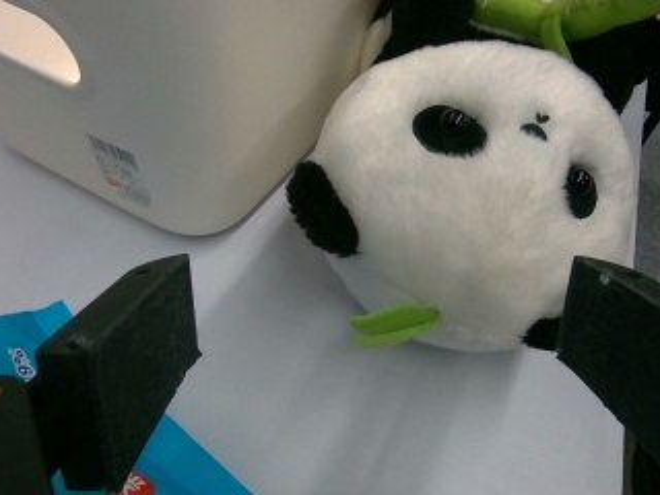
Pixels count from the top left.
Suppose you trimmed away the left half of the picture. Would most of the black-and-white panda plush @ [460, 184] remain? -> yes
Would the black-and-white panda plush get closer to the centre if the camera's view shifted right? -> yes
